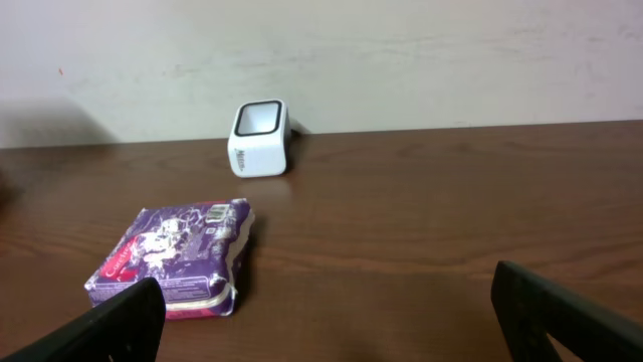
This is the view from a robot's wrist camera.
Which of these is nearer to the robot's fingertips: the white barcode scanner or the purple pack? -> the purple pack
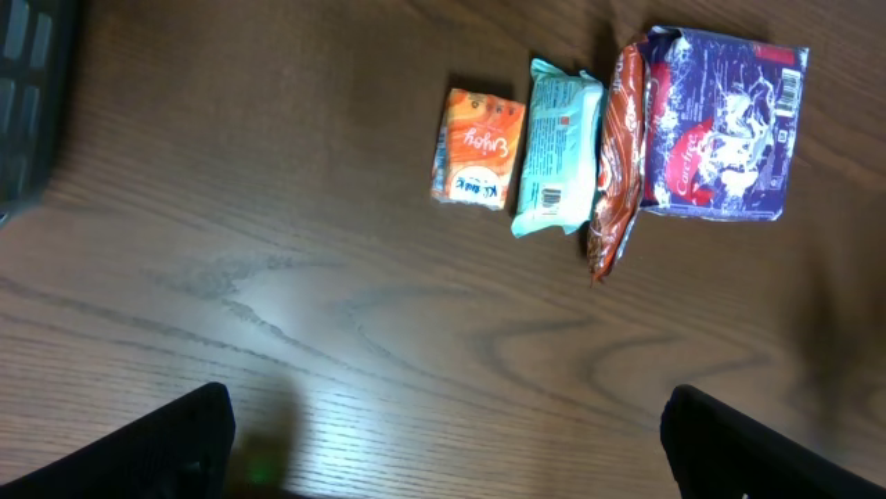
Which of these is nearer to the robot's fingertips: the purple packet at (727, 81) or the orange packet at (481, 126)? -> the orange packet
